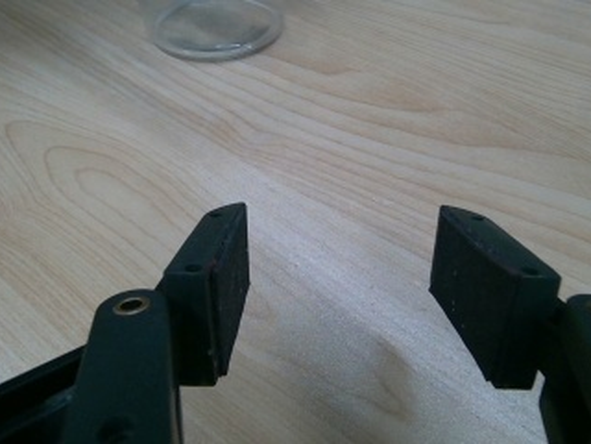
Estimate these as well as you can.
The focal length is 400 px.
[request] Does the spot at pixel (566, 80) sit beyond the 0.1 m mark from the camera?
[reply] yes
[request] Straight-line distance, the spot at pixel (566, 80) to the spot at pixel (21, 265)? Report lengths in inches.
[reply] 10.1 in
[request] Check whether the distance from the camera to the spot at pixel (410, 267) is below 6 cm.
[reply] no
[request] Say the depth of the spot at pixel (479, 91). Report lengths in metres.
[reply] 0.196 m
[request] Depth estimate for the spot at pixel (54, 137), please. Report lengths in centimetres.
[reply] 18.1 cm
